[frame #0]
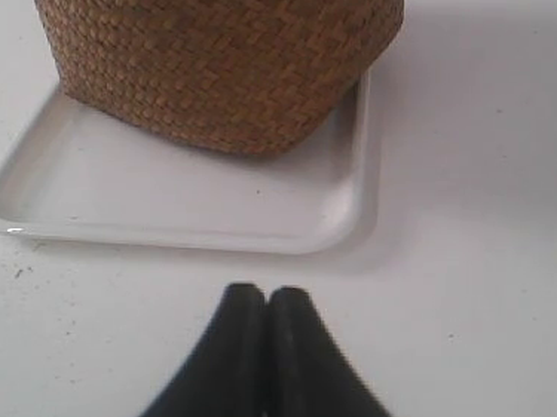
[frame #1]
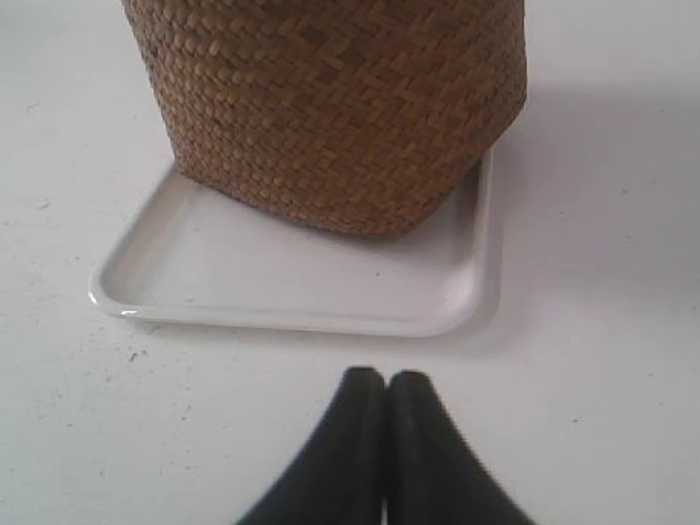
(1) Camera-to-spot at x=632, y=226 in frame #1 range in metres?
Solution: Looks like 0.389m.
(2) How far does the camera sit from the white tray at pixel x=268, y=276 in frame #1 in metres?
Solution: About 0.386m from the camera.
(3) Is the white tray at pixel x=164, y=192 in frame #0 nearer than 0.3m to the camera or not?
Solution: no
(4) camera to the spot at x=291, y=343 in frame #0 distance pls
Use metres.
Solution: Somewhere near 0.097m.
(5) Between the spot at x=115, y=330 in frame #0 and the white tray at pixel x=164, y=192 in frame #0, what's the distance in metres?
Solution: Around 0.089m, point to point.
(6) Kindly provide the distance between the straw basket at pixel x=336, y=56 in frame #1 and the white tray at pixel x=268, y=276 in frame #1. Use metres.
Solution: That's roughly 0.123m.
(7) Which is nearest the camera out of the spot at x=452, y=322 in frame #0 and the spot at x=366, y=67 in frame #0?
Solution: Should be the spot at x=452, y=322 in frame #0.
